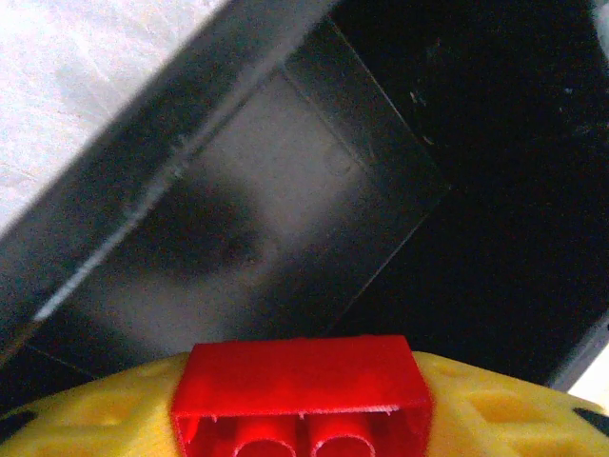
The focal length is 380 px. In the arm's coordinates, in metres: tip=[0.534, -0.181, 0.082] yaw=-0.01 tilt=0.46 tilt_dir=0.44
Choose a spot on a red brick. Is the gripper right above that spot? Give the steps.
Red brick: at (300, 381)
Where the gripper would land: (302, 371)
Offset right in the image ≈ -0.009 m
Offset up in the image ≈ 0.013 m, ignoring height (the point only appears below the landing spot because of the viewpoint)
Image right, in the arm's axes = (cos(yaw), sin(yaw)) = (cos(-0.01), sin(-0.01)) = (1.000, -0.010)
Image up, in the arm's axes = (-sin(yaw), cos(yaw)) = (0.010, 1.000)
Move = offset right × image right + offset up × image up = -0.009 × (1.000, -0.010) + 0.013 × (0.010, 1.000) = (-0.009, 0.013) m
Goal = tip + move = (0.534, -0.181) + (-0.009, 0.013) = (0.525, -0.168) m
Length of the move = √((-0.009)² + 0.013²) = 0.016 m
Lined up (within 0.02 m)? 0.016 < 0.02, so yes
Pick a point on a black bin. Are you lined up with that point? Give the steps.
Black bin: at (238, 219)
Where the gripper would land: (302, 371)
Offset right in the image ≈ 0.000 m
Offset up in the image ≈ 0.028 m
Image right, in the arm's axes = (cos(yaw), sin(yaw)) = (cos(-0.01), sin(-0.01)) = (1.000, -0.010)
Image up, in the arm's axes = (-sin(yaw), cos(yaw)) = (0.010, 1.000)
Move = offset right × image right + offset up × image up = 0.000 × (1.000, -0.010) + 0.028 × (0.010, 1.000) = (0.000, 0.028) m
Goal = tip + move = (0.534, -0.181) + (0.000, 0.028) = (0.534, -0.153) m
Length of the move = √(0.000² + 0.028²) = 0.028 m
Lined up (within 0.02 m)? 0.028 ≥ 0.02, so no
